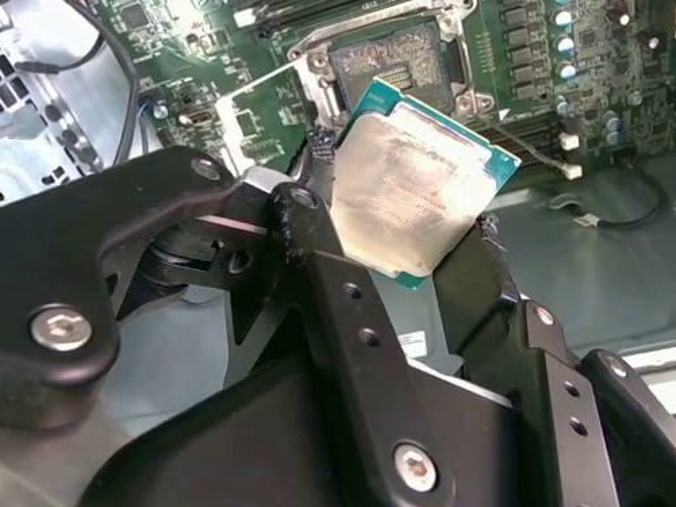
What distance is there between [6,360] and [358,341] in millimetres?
43

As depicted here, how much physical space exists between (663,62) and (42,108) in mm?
356

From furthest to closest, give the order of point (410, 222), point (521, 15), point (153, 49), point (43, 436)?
point (153, 49) → point (521, 15) → point (410, 222) → point (43, 436)

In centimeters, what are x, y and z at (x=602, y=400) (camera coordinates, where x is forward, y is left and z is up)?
(10.3, -5.2, -2.9)

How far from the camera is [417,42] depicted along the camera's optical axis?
0.28 m

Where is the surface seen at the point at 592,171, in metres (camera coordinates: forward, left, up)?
(0.321, -0.157, 0.051)

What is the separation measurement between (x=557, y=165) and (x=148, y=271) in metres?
0.27

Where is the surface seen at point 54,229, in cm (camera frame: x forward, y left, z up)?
(7.4, 3.8, 0.3)

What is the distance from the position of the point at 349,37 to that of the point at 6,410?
0.855 feet

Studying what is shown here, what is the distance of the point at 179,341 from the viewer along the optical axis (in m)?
0.33

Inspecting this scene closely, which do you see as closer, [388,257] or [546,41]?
[388,257]

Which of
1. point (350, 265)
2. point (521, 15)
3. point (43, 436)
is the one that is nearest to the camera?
point (43, 436)

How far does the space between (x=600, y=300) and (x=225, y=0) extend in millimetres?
239

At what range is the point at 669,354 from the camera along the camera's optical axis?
206mm

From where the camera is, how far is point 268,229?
0.11m

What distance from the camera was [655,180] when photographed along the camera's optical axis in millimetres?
297

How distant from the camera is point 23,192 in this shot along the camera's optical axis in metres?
0.25

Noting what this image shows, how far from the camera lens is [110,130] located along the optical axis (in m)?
0.34

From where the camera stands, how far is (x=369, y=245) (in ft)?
0.50

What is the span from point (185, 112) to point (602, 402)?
27.2 centimetres

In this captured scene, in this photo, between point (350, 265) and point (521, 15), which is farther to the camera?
point (521, 15)

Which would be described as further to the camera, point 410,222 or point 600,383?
point 410,222

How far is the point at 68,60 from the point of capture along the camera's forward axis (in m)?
0.31
